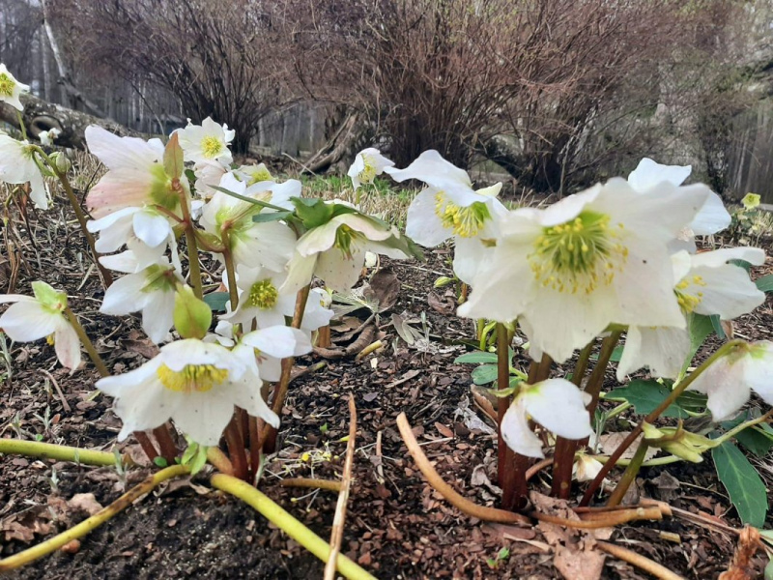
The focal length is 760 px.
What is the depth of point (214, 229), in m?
0.277
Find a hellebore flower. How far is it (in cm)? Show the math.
Location: (547, 413)
Endpoints: (501, 433), (589, 396)
Span in the image = √((589 − 501)² + (433 − 396)²) = 95 px
True span ≈ 2.9 cm
Distance from the camera = focal length × true span / span in the image = 760 × 2.9 / 95 = 23.2 cm
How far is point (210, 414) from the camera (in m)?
0.244
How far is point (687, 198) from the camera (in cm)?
20.0
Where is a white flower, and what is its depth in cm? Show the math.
Location: (585, 266)
Endpoints: (461, 314), (706, 194)
Span in the image = √((706 − 461)² + (314 − 194)²) = 273 px
True span ≈ 8.0 cm
Distance from the camera = focal length × true span / span in the image = 760 × 8.0 / 273 = 22.3 cm
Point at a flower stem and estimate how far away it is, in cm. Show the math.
Location: (655, 416)
Endpoints: (580, 505), (730, 340)
Span in the image = √((730 − 580)² + (505 − 340)²) = 223 px
True span ≈ 7.6 cm
Distance from the camera = focal length × true span / span in the image = 760 × 7.6 / 223 = 25.9 cm
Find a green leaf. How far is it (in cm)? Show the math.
Location: (741, 483)
Endpoints: (722, 444), (762, 525)
Span in the image = √((762 − 722)² + (525 − 444)²) = 90 px
True span ≈ 3.3 cm
Distance from the camera = focal length × true span / span in the image = 760 × 3.3 / 90 = 27.9 cm
